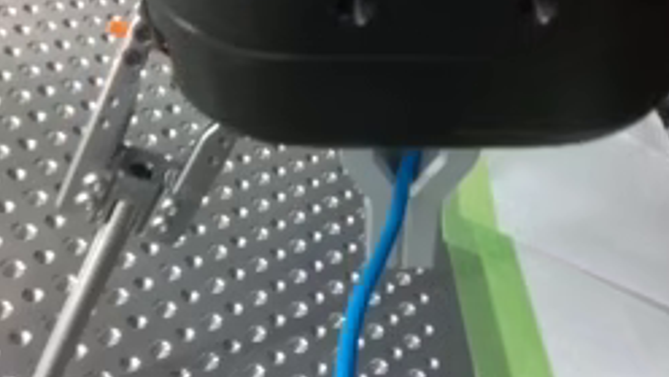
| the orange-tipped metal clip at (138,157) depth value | 0.206m. |
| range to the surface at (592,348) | 0.454m. |
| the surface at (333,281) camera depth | 0.393m. |
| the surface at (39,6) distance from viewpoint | 0.434m. |
